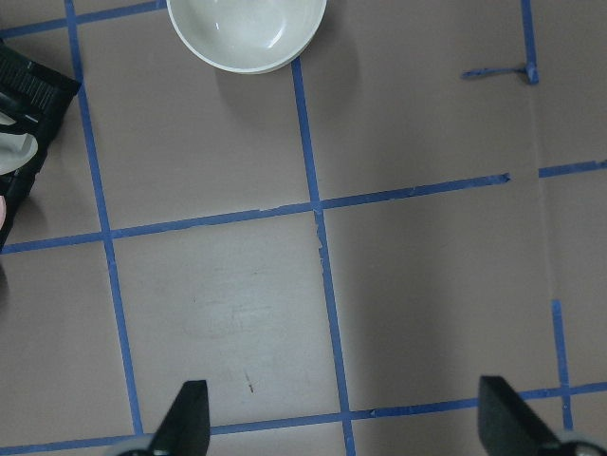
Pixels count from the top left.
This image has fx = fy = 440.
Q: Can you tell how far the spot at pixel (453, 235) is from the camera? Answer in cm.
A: 47.7cm.
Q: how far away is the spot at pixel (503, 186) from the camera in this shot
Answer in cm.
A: 47.0cm.
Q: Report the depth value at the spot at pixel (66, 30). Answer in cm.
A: 48.6cm.
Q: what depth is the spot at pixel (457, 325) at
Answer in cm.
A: 48.4cm.
